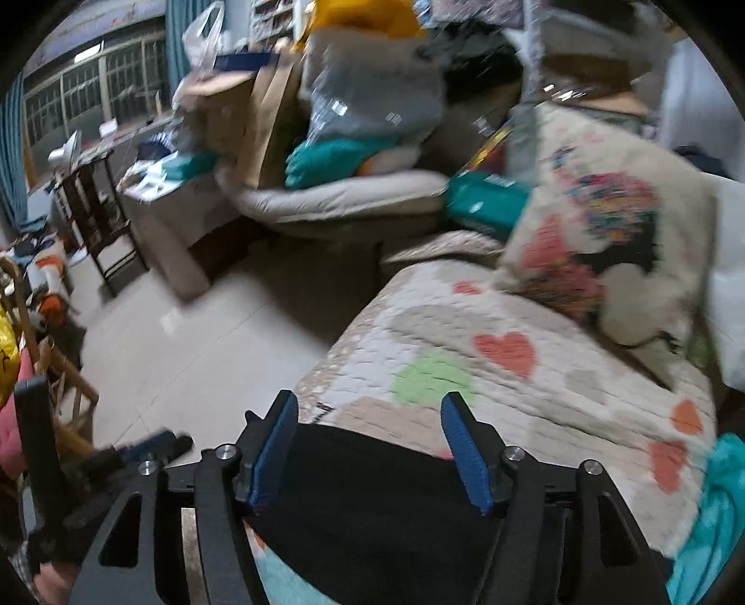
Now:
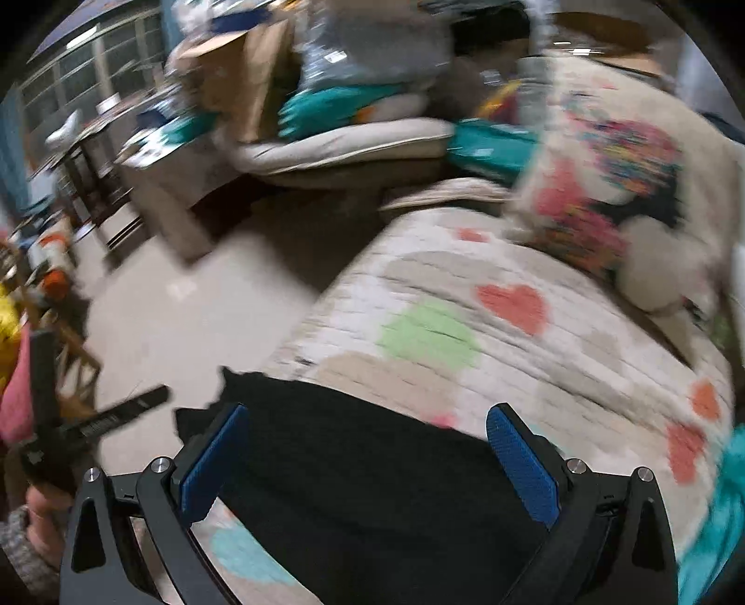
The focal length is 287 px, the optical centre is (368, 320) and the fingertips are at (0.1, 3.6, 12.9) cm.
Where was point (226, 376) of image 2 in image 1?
[249, 419]
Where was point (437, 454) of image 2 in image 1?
[445, 481]
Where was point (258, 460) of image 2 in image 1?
[287, 494]
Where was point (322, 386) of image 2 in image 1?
[342, 429]
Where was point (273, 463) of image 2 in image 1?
[301, 496]
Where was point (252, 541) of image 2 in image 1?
[284, 569]
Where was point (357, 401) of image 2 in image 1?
[374, 440]
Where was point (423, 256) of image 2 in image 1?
[424, 309]
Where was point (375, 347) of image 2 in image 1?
[387, 394]
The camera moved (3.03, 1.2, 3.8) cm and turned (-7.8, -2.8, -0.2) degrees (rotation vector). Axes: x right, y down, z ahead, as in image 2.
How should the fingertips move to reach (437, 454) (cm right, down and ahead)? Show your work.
Match in image 1: (445, 481)
Lens distortion: too large to triangulate
Depth by eye ~ 21.0 cm
Right of the camera ~ 5.6 cm
Down from the camera ~ 10.9 cm
Offset = (right, down, depth) - fingertips = (5.6, 10.9, 21.0) - (0.1, 3.6, 12.9) = (5.5, 7.3, 8.1) cm
Would the fingertips close on that exact spot? no
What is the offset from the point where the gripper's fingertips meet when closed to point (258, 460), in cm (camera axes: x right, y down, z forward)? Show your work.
Match in image 1: (287, 494)
Lens distortion: large, but it has little effect on this depth
Without the rotation = (287, 494) rotated by (7.8, 2.8, 0.2) degrees = (306, 442)
Parallax in x = 306 - 258 = 48 px
Pixels from centre = 306 - 368 = -62 px
Depth = (focal length * move right - pixels from centre * move ahead) / parallax = (287 * 3.03 - (-62) * 3.8) / 48 = (869.61 - (-235.6)) / 48 = 1105.21 / 48 = 23.0 cm
Right of the camera ~ -10.3 cm
Down from the camera ~ 13.0 cm
Offset = (right, down, depth) - fingertips = (-10.3, 13.0, 23.0) - (0.1, 3.6, 12.9) = (-10.4, 9.4, 10.1) cm
Would the fingertips close on that exact spot? no
